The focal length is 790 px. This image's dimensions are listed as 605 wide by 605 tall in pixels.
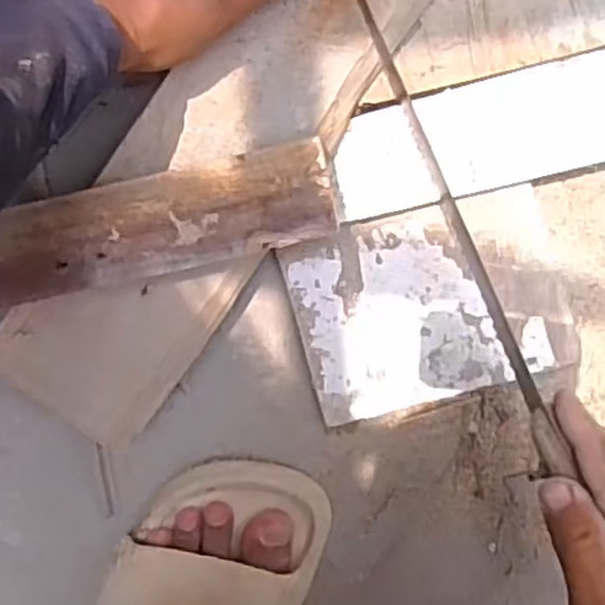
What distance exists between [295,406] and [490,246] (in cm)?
16.6

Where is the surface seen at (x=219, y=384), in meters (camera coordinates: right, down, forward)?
(-0.056, 0.054, 0.536)

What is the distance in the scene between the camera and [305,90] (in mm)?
445

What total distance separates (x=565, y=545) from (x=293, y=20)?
0.308 meters

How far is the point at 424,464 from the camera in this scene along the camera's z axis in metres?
0.550

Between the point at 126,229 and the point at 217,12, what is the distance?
0.127 metres

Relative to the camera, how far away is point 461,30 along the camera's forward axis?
0.450 meters

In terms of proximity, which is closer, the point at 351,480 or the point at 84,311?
the point at 84,311

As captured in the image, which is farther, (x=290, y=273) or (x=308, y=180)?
(x=290, y=273)

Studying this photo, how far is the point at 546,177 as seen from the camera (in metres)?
0.494

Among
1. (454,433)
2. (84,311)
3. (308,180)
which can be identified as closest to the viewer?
(308,180)

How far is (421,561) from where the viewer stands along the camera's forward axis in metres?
0.568

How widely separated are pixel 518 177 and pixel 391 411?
0.567ft

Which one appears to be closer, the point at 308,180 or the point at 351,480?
the point at 308,180

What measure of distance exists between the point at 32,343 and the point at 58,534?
15.2 centimetres

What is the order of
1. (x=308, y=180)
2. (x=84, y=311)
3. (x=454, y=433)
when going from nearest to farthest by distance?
(x=308, y=180) → (x=84, y=311) → (x=454, y=433)

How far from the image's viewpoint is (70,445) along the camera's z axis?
0.541 m

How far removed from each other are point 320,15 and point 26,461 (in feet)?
1.163

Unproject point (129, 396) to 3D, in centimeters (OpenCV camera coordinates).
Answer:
(-10.9, 5.8, 50.4)

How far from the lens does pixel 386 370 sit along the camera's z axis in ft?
1.701

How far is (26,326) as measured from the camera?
488mm

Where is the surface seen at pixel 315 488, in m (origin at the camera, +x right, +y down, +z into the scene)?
(0.008, 0.121, 0.536)

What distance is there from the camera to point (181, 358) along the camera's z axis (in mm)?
494
